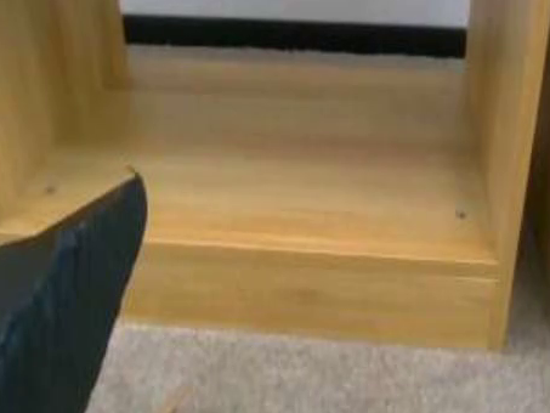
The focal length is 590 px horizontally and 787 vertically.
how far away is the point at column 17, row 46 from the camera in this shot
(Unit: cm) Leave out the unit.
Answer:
73.1
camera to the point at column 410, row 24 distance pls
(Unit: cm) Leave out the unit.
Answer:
119.1
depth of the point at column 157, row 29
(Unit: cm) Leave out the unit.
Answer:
129.8
